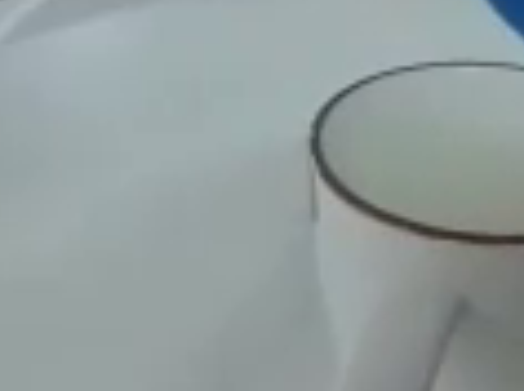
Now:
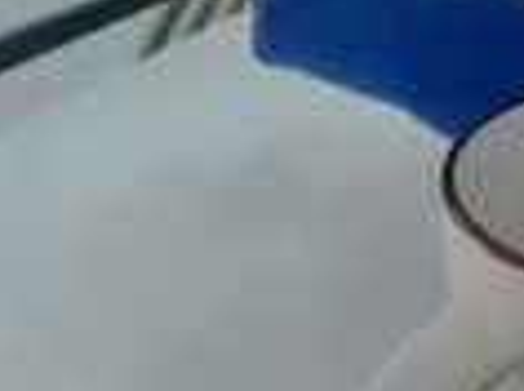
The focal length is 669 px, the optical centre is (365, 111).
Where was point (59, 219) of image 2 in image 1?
[130, 88]
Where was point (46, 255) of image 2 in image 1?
[106, 112]
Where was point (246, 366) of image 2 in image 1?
[193, 227]
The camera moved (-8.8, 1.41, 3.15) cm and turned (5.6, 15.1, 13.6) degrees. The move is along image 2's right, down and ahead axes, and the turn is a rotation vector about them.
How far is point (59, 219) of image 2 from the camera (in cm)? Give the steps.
Match in image 1: (130, 88)
Lens distortion: too large to triangulate
Depth by eye ≈ 32.8 cm
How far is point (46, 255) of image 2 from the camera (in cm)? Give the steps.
Match in image 1: (106, 112)
Lens distortion: too large to triangulate
Depth by eye ≈ 29.6 cm
